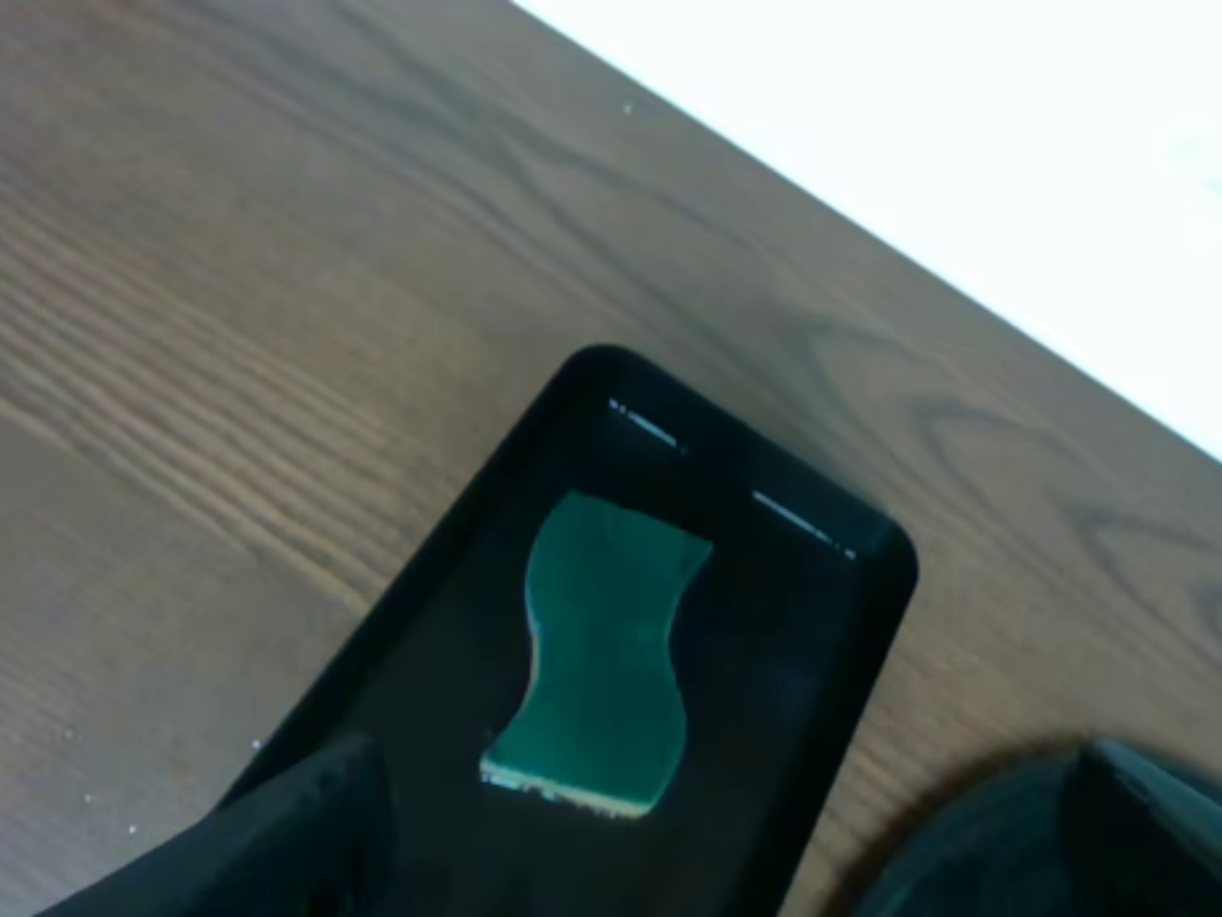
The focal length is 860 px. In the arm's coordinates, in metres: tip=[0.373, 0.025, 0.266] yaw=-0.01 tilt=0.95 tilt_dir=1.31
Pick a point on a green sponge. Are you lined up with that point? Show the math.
Green sponge: at (592, 650)
Where the gripper would land if lowered straight down: (485, 861)
Offset right in the image ≈ 0.030 m
Offset up in the image ≈ 0.077 m
Image right, in the arm's axes = (cos(yaw), sin(yaw)) = (cos(-0.01), sin(-0.01)) = (1.000, -0.010)
Image up, in the arm's axes = (-sin(yaw), cos(yaw)) = (0.010, 1.000)
Move = offset right × image right + offset up × image up = 0.030 × (1.000, -0.010) + 0.077 × (0.010, 1.000) = (0.031, 0.077) m
New position = tip + move = (0.373, 0.025) + (0.031, 0.077) = (0.404, 0.102) m
Distance to move = √(0.031² + 0.077²) = 0.083 m
Lined up (within 0.02 m)? 0.083 ≥ 0.02, so no
